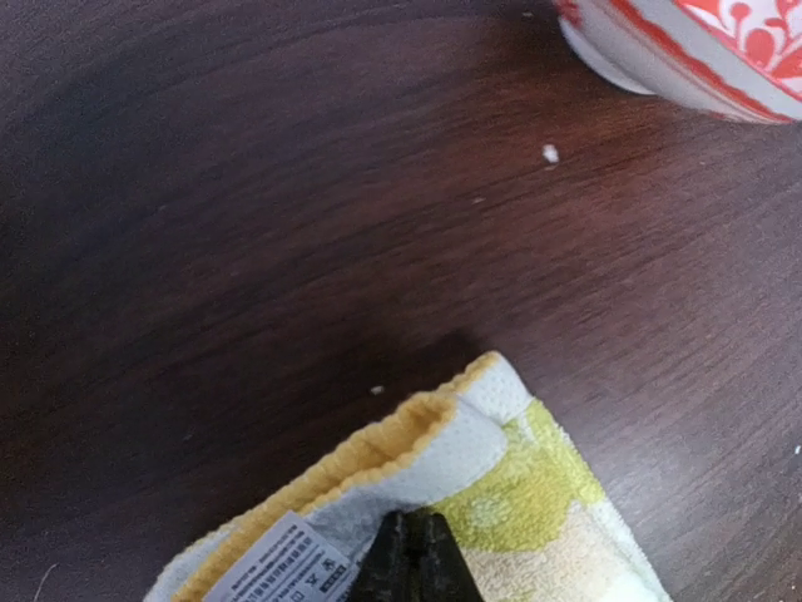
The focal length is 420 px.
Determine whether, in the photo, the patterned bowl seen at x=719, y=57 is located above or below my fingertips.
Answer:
Above
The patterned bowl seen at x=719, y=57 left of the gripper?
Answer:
No
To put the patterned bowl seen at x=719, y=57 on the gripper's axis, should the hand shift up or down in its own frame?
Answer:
Up
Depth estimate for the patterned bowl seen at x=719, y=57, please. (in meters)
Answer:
Approximately 0.056 meters
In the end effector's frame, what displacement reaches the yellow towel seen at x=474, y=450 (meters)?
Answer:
0.012 meters right / 0.026 meters up / 0.002 meters forward
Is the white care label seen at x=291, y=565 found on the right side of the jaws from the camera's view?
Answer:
No
